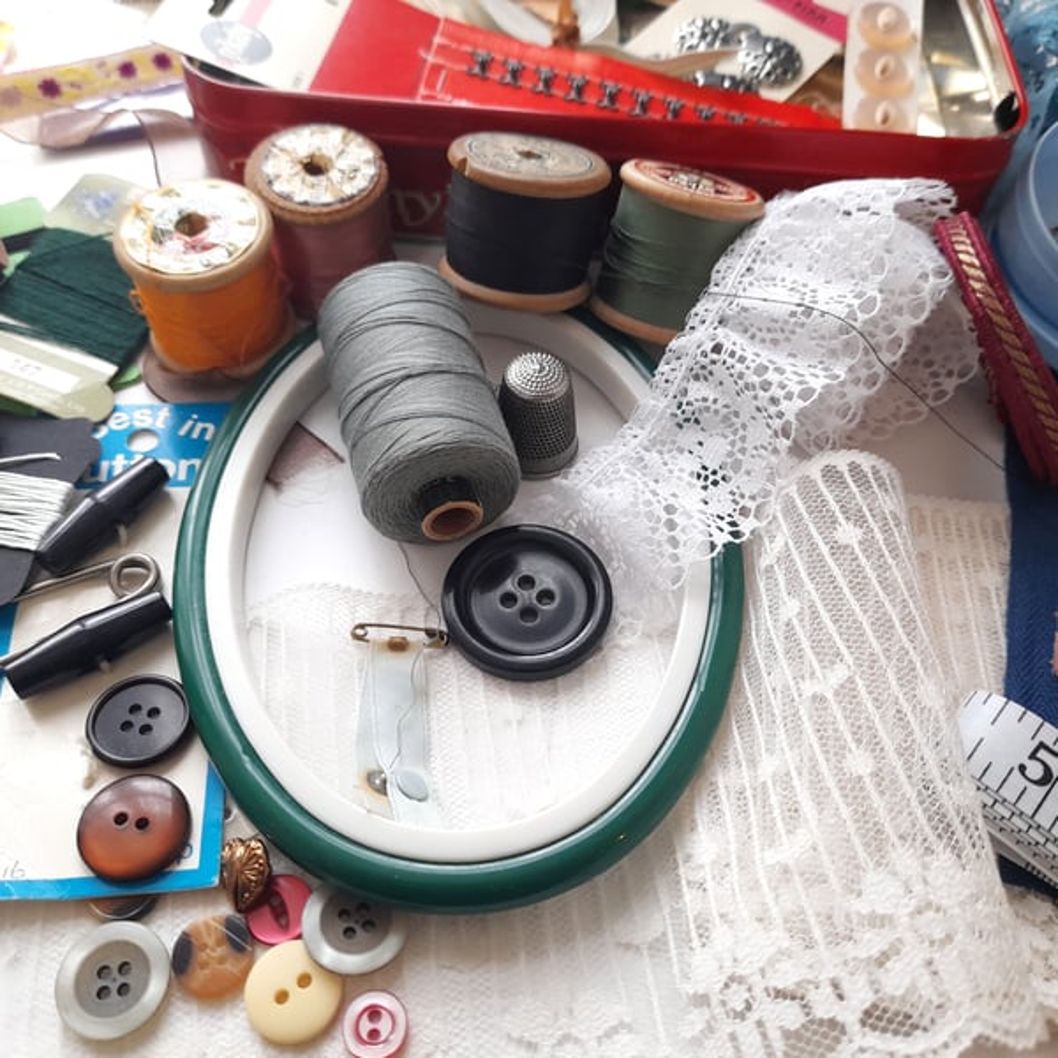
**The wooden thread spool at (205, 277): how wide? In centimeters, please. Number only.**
3.3

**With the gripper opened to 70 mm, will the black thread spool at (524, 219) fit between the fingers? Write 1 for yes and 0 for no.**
1

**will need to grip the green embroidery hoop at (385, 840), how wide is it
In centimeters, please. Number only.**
12.1

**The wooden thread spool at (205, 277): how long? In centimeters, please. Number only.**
4.7

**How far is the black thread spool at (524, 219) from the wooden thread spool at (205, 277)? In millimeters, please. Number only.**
75

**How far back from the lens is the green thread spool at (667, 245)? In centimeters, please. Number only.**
37.0

